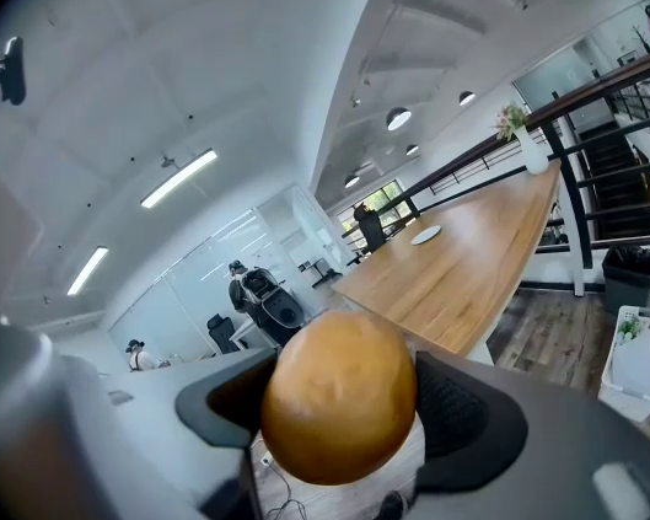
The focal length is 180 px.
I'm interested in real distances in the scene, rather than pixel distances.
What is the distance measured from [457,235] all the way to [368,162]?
6.544m

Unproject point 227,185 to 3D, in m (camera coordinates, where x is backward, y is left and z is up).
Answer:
(-3.468, 1.989, 1.512)

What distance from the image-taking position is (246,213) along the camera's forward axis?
3530 mm

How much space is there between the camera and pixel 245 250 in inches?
137.76

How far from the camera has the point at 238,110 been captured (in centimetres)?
234.9

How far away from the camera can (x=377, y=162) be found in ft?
19.866

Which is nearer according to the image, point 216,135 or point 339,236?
point 216,135

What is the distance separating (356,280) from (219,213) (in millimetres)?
3533

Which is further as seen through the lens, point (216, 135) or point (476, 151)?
point (216, 135)

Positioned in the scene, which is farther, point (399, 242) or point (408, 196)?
point (408, 196)

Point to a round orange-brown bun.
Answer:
(338, 395)

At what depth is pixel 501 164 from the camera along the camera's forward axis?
12.732 feet

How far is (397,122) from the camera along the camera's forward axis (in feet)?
9.139

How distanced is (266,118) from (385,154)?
4.999 meters

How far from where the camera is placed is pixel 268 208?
393.4cm

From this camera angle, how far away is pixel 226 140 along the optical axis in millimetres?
2788

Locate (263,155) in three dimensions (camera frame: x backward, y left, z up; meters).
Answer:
(-3.600, 1.331, 2.201)

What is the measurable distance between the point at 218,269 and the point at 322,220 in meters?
2.270
